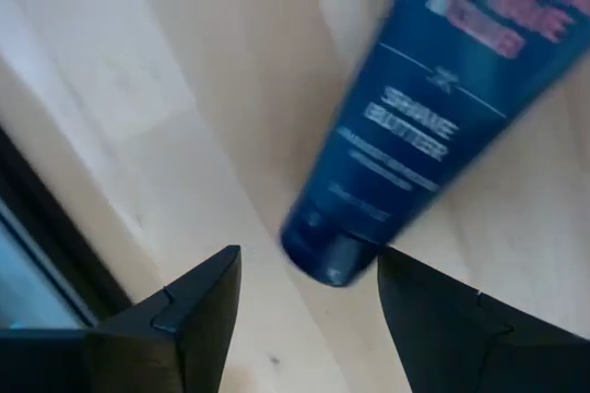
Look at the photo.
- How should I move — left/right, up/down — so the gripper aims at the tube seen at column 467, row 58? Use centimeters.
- 2.5 centimeters right and 5.8 centimeters up
